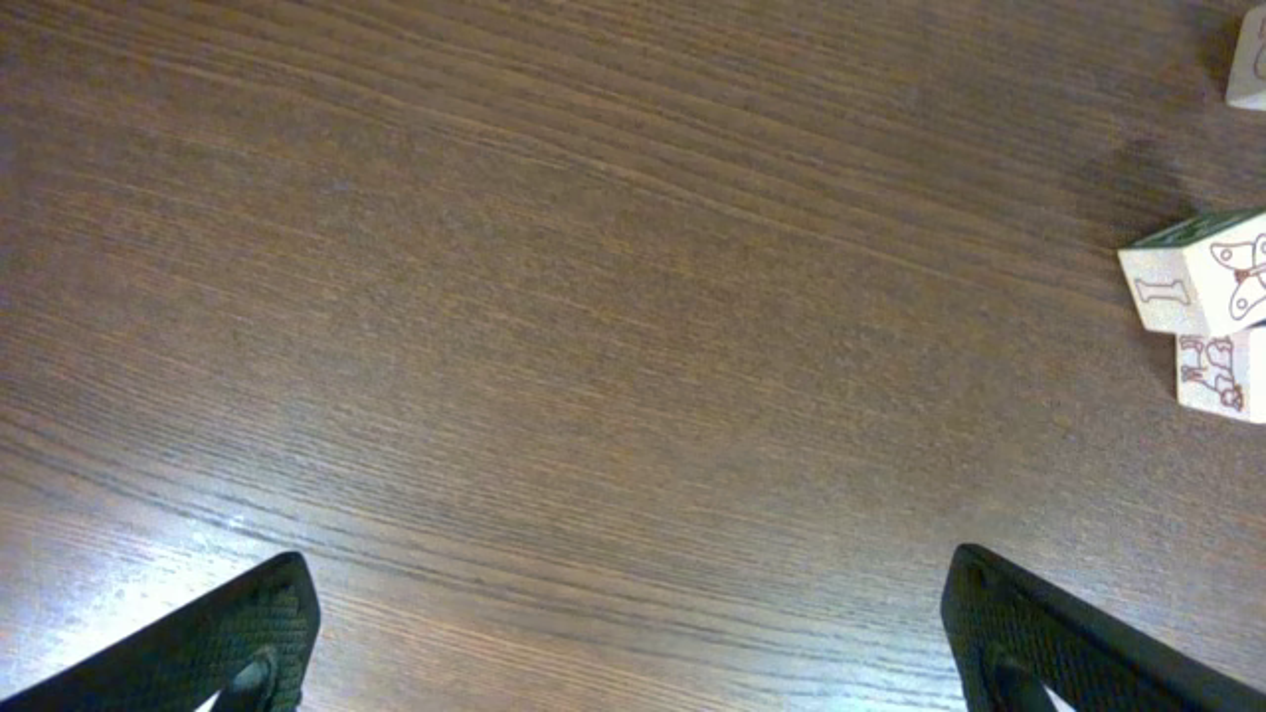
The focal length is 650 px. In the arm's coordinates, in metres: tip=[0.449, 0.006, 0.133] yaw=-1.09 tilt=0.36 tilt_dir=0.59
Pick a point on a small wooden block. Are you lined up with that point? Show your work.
Small wooden block: pixel (1219, 358)
Spot straight below the gripper: (647, 410)
Gap right in the picture ≈ 0.185 m
Gap up in the picture ≈ 0.024 m
Picture right, in the arm's axes = (cos(yaw), sin(yaw)) = (cos(-1.09), sin(-1.09)) = (0.462, -0.887)
Picture up, in the arm's axes = (-sin(yaw), cos(yaw)) = (0.887, 0.462)
Move = gap right × picture right + gap up × picture up = 0.185 × (0.462, -0.887) + 0.024 × (0.887, 0.462) = (0.107, -0.153) m
New position = tip + move = (0.449, 0.006) + (0.107, -0.153) = (0.556, -0.147) m
Length of the move = √(0.107² + (-0.153)²) = 0.187 m
Lined up (within 0.02 m)? 0.187 ≥ 0.02, so no
